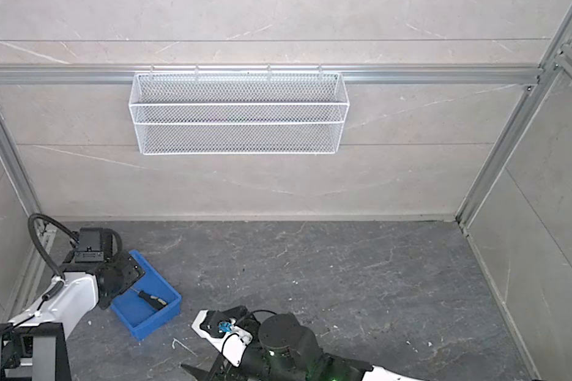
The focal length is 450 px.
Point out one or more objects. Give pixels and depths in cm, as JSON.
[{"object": "white wire mesh basket", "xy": [163, 120], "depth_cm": 102.6}]
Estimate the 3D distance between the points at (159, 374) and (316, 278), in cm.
44.5
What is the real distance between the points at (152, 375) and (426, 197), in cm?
86.3
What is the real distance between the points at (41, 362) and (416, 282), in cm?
90.5
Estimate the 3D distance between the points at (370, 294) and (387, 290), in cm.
4.7
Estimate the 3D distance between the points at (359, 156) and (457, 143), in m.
0.237
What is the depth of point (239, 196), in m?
1.208
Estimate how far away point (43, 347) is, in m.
0.505
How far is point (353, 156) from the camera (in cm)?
111.2
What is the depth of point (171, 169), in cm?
115.0
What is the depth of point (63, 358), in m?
0.529
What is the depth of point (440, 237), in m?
1.203
